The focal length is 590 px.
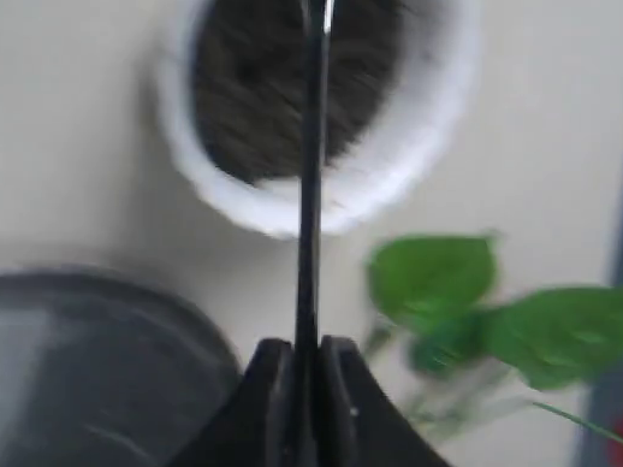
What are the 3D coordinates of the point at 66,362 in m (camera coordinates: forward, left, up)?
(0.255, 0.104, -0.055)

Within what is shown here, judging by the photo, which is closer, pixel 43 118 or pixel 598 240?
pixel 43 118

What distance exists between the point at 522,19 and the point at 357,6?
0.158 metres

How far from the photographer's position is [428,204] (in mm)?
346

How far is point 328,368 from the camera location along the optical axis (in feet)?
0.330

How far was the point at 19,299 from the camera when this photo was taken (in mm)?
235

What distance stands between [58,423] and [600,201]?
14.93 inches

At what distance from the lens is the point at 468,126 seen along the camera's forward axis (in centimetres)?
34.2

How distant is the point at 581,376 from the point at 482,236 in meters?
0.099

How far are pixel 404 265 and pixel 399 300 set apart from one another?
0.020 metres

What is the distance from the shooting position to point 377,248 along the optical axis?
0.335 m

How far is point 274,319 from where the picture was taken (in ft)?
1.023

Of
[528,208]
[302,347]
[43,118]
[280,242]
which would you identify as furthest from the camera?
[528,208]

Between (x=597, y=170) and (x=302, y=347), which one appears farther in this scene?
(x=597, y=170)

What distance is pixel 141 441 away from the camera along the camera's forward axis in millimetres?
287

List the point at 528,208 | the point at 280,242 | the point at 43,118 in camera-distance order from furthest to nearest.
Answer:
the point at 528,208
the point at 280,242
the point at 43,118

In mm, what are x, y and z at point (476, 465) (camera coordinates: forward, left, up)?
(467, -128, -180)

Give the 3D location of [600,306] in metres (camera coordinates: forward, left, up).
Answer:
(0.340, -0.164, -0.041)

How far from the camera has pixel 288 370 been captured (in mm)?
100

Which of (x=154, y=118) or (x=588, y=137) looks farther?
(x=588, y=137)

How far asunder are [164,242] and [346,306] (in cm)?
11.8

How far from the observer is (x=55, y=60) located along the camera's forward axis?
222 millimetres
